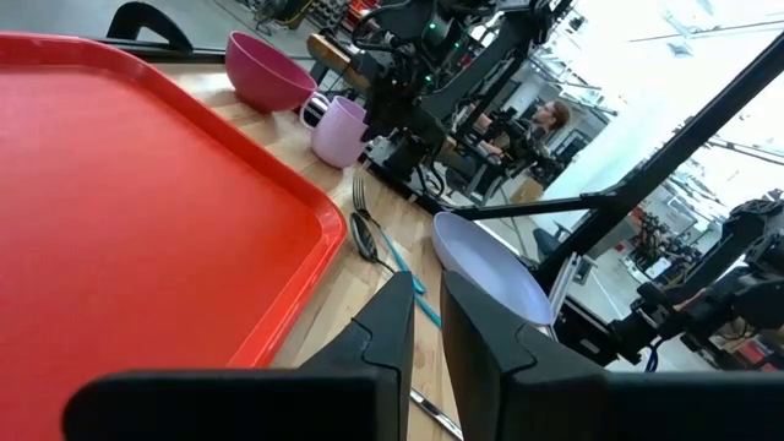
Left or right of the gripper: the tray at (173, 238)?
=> Left
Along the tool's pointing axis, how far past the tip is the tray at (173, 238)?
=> About 198 millimetres
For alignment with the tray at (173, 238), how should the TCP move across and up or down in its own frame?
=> Left: 189 millimetres, then down: 63 millimetres
